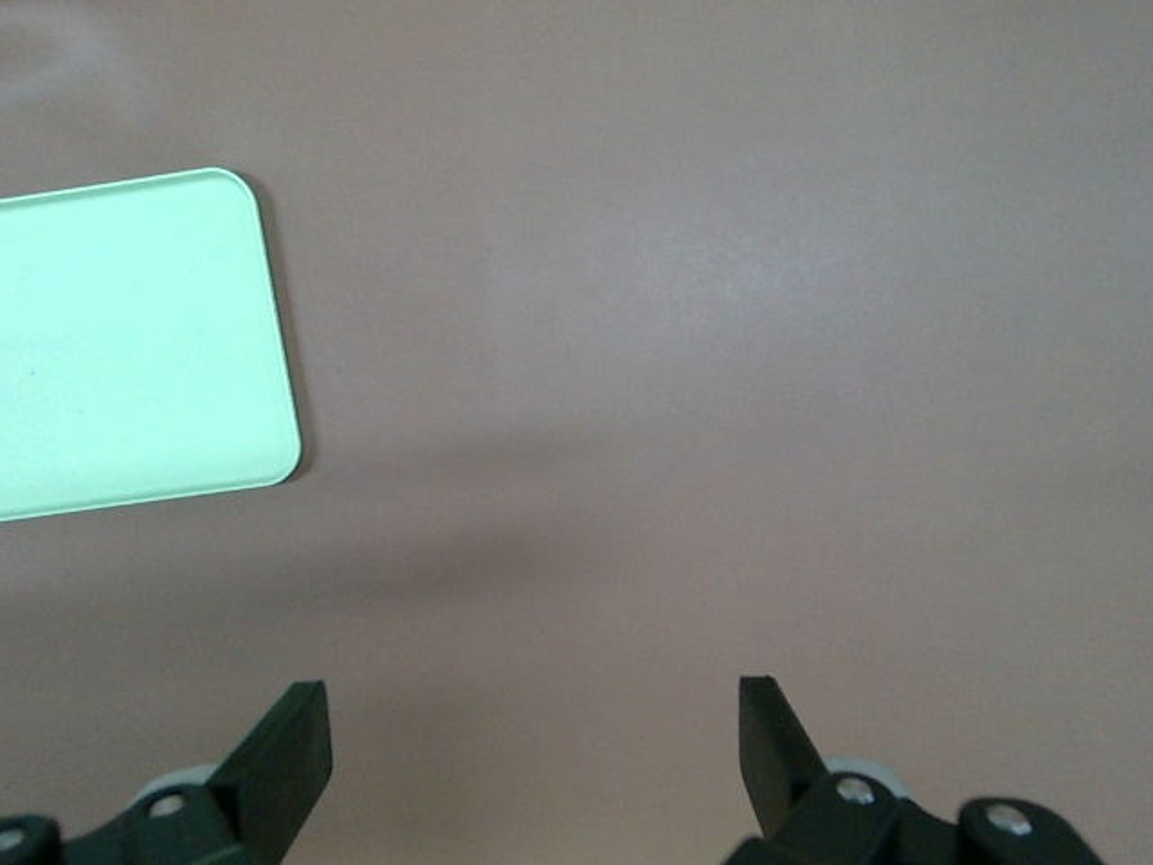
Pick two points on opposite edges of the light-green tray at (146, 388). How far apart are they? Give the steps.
Real size ≈ 26.7 cm
Opposite edges: (111, 184), (152, 499)
Apparent size = √((152 − 111)² + (499 − 184)²) = 318 px
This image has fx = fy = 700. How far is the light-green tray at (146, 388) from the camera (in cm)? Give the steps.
Distance from the camera = focal length × real size ÷ apparent size = 700 × 26.7 ÷ 318 = 58.8 cm
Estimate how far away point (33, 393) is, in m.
0.595
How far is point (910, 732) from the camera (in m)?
0.617
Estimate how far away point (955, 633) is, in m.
0.604
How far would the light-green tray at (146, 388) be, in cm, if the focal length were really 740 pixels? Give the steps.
Distance from the camera = focal length × real size ÷ apparent size = 740 × 26.7 ÷ 318 = 62.1 cm
